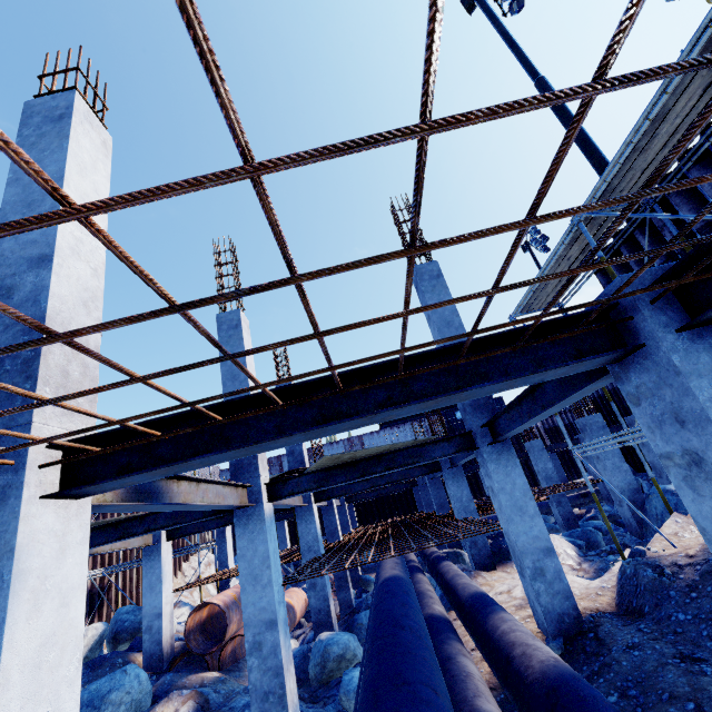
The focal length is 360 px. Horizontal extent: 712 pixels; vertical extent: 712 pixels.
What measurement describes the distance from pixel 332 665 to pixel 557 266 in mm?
10950

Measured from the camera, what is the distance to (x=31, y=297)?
2994mm

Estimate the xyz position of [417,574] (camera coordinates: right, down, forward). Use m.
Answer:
(1.53, 5.42, 8.83)

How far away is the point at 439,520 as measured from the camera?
1274 centimetres

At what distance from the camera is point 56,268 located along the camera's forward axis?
315 cm

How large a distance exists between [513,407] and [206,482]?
4942 millimetres

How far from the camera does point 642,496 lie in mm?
10867

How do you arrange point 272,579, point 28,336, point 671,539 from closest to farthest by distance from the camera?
point 28,336 → point 272,579 → point 671,539

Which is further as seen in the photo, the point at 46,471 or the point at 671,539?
the point at 671,539

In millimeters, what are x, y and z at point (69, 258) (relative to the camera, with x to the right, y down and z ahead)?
(-2689, -914, 3342)

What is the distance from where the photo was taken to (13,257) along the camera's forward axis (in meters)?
3.19

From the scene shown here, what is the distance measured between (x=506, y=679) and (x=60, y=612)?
415 centimetres

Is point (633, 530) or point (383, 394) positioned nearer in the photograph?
point (383, 394)

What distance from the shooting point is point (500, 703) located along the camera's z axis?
17.2ft

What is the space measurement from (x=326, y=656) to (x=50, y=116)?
36.7ft

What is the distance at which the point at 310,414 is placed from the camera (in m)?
2.70

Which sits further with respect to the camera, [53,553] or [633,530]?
[633,530]

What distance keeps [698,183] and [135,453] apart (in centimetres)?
352

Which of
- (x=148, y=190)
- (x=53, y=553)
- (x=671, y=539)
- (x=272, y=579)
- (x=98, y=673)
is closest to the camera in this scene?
(x=148, y=190)

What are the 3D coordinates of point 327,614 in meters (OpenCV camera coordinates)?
(-0.82, 7.52, 10.35)

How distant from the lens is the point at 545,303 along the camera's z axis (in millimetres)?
10273

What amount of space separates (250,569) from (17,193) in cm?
644

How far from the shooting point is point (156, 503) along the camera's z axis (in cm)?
396
